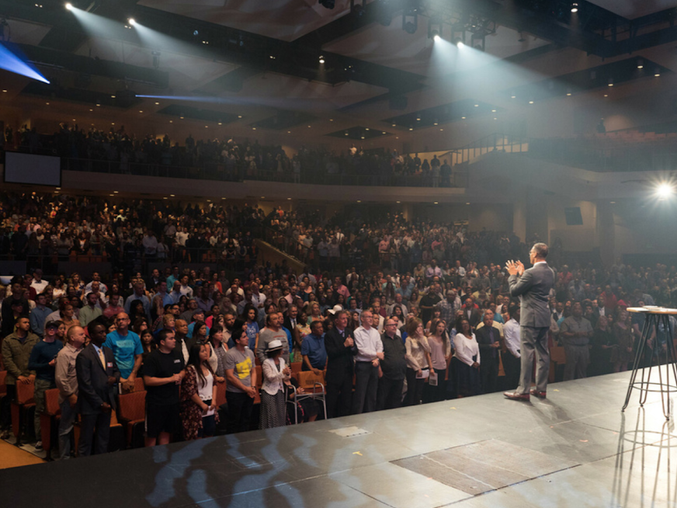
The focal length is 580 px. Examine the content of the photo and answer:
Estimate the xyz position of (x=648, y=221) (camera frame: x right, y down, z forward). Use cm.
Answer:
(1078, -112, 2025)

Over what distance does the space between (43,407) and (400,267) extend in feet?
40.4

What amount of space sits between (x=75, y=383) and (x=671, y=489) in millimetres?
4674

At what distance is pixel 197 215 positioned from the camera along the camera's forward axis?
18861mm

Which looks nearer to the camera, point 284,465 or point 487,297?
point 284,465

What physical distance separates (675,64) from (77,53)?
1784 cm

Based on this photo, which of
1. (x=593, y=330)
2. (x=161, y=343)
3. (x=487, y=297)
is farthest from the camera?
(x=487, y=297)

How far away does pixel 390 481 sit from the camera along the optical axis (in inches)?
132

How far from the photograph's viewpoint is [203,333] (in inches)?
267

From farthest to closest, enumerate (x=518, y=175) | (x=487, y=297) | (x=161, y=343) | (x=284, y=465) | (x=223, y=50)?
(x=518, y=175) → (x=223, y=50) → (x=487, y=297) → (x=161, y=343) → (x=284, y=465)

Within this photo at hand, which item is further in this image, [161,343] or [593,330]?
[593,330]

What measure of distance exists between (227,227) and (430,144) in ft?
42.6

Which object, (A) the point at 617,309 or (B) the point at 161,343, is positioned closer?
(B) the point at 161,343

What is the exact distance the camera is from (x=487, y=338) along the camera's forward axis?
802 cm

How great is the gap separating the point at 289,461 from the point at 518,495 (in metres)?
1.37

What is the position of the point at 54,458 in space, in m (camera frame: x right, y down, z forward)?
(-2.80, 2.02, 5.62)

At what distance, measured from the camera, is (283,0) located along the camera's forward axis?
44.1 feet

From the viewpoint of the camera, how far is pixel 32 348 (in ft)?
19.5

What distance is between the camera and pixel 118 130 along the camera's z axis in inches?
926

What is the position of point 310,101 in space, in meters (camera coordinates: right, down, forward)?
(-1.07, -5.75, 21.75)

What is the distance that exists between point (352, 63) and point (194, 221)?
22.3 feet

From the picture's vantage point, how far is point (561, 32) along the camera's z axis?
45.6 ft

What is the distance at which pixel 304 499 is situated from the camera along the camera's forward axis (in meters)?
3.08
